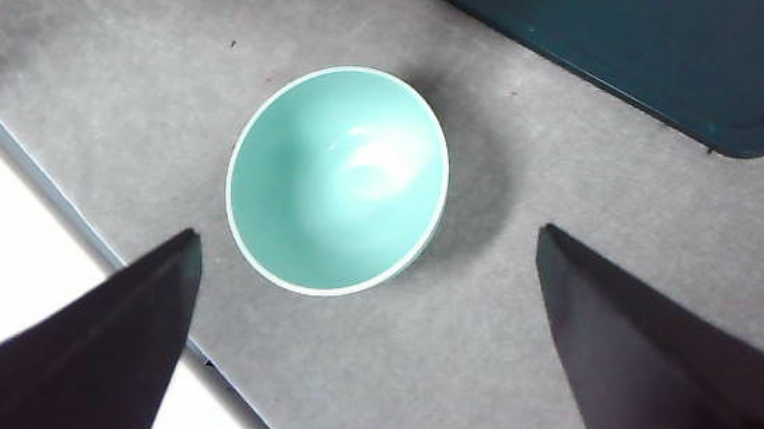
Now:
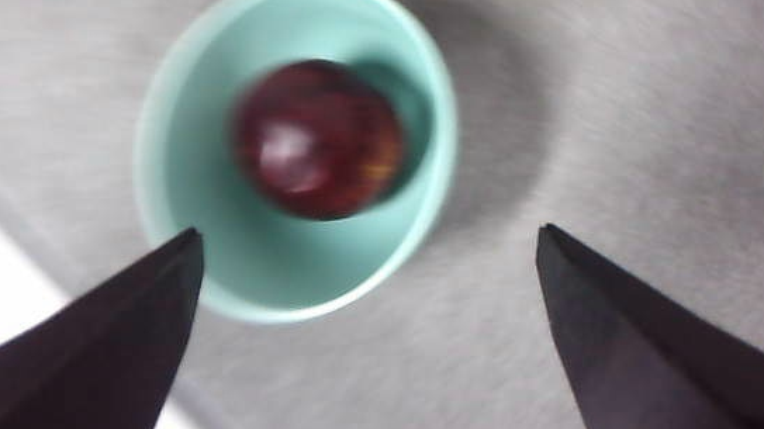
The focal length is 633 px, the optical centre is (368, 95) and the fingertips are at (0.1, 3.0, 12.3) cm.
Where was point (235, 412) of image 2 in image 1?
[252, 381]
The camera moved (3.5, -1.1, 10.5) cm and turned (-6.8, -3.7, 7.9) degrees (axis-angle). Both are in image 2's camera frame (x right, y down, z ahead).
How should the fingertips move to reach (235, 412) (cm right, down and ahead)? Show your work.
Match in image 1: (252, 381)
Lens distortion: small
With the camera's turn undone = (252, 381) rotated by (6.8, 3.7, -7.9) degrees = (331, 303)
Parallax in y = 303 − 412 = -109 px
Pixels from centre = 303 − 95 = 208 px
Depth = (focal length × move down − pixels from centre × move ahead) ÷ parallax = (633 × (-1.1) − 208 × 10.5) ÷ (-109) = (-696.3 − 2184) ÷ (-109) = -2880.3 ÷ (-109) = 26.4 cm
Right of the camera = (x − centre x) × depth ÷ focal length = (235 − 368) × 26.4 ÷ 633 = -5.5 cm
Down from the camera = (y − centre y) × depth ÷ focal length = (412 − 95) × 26.4 ÷ 633 = 13.2 cm
From the fingertips = (right, down, depth) − fingertips = (-5.5, 13.2, 26.4) − (0.1, 3.0, 12.3) = (-5.6, 10.2, 14.1) cm
Would closing now pinch that exact spot? no
